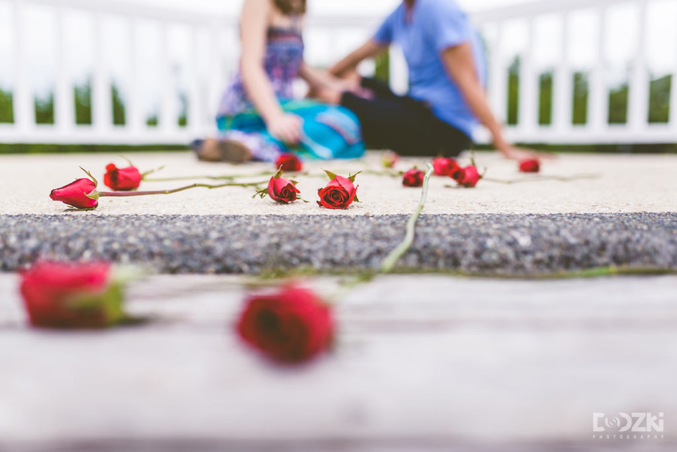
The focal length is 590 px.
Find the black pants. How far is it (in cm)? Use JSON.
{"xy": [402, 123], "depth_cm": 237.7}
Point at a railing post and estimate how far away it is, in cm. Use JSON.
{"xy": [598, 84], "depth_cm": 299.6}
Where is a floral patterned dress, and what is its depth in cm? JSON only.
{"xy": [314, 115], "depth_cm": 222.4}
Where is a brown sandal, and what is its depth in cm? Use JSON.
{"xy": [223, 151], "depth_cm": 216.9}
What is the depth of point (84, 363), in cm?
78.7
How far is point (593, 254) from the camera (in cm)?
94.7
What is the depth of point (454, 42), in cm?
211.6
